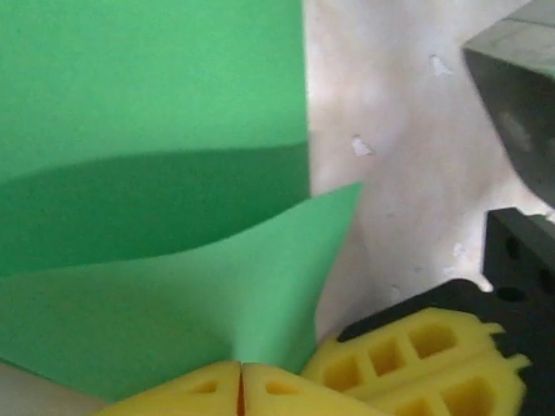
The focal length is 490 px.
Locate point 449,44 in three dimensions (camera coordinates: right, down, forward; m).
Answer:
(0.060, -0.057, 0.176)

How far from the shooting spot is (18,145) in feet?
0.242

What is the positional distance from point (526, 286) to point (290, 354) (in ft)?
0.217

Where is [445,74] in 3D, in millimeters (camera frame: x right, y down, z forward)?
(58, -47, 176)

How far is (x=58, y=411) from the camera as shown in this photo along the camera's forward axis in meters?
0.084

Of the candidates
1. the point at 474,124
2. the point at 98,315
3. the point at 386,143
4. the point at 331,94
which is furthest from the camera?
the point at 474,124

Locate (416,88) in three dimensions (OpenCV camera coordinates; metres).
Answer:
(0.045, -0.039, 0.162)

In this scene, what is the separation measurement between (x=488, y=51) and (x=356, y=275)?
0.245ft

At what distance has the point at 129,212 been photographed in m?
0.090

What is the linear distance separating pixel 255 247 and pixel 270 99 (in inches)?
1.38

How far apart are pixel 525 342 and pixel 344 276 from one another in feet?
0.164

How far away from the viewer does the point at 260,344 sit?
108 mm

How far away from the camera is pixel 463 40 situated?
18.3cm

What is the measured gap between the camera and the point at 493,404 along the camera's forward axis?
0.102 metres

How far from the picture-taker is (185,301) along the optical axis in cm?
9.0

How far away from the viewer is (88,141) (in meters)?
0.082

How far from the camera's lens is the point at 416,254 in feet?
0.578

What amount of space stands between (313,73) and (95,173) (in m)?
0.063

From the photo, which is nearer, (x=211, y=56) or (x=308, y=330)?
(x=211, y=56)

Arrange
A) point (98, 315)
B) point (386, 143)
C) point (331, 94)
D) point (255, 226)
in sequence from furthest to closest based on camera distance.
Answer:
point (386, 143)
point (331, 94)
point (255, 226)
point (98, 315)

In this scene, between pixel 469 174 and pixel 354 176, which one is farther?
pixel 469 174

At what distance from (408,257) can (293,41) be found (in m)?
0.089
